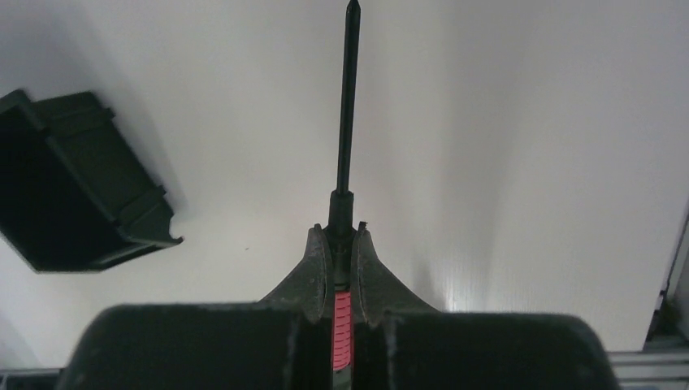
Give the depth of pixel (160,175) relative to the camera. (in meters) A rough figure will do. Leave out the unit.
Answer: 0.37
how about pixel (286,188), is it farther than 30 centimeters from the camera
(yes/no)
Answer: Yes.
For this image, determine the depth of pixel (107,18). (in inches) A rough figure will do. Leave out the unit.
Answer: 12
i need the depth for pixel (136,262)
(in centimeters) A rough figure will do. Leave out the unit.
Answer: 42
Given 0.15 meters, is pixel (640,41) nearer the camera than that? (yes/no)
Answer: No.
